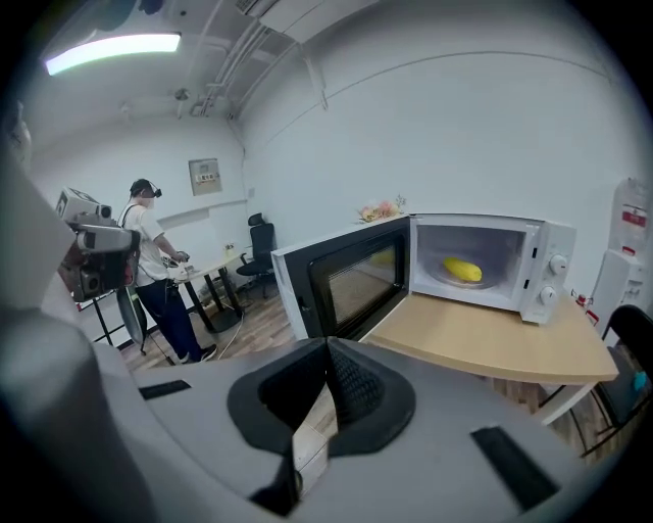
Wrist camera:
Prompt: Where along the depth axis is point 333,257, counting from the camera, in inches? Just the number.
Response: 9.0

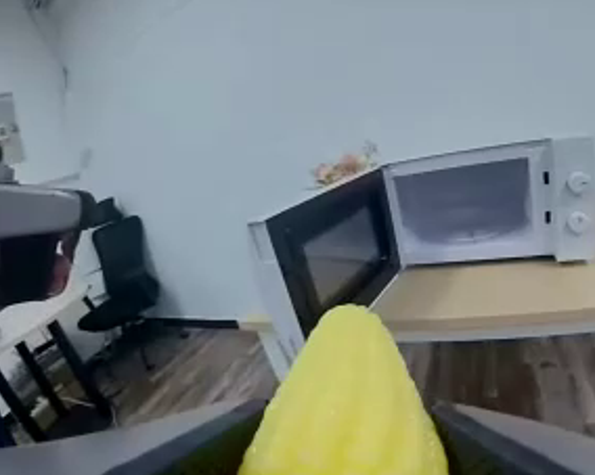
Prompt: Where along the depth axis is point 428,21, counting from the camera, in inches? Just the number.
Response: 44.0

